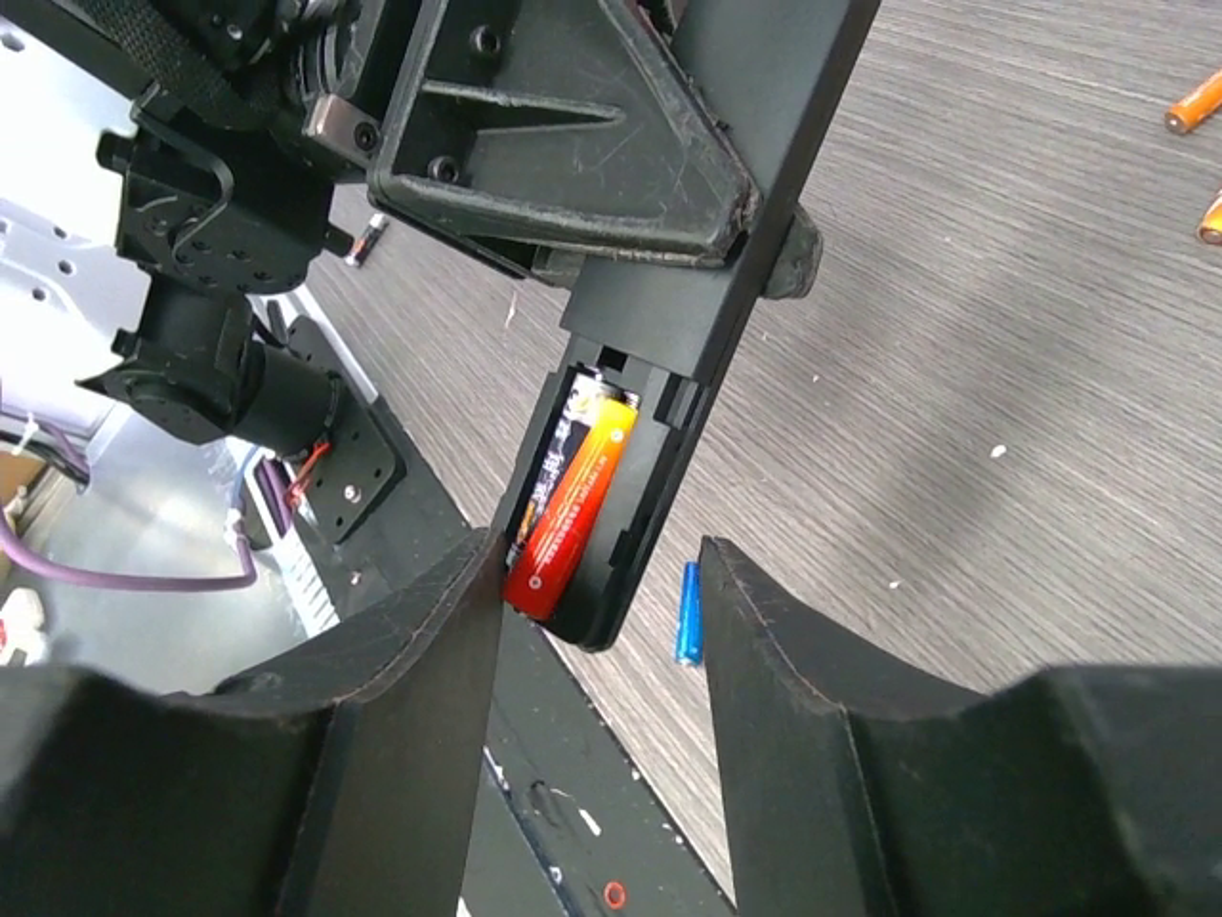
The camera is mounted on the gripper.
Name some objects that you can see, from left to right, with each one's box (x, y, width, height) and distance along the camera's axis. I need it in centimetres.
orange battery: [502, 397, 136, 224], 13.7 cm
orange and red battery: [502, 367, 138, 254], 13.7 cm

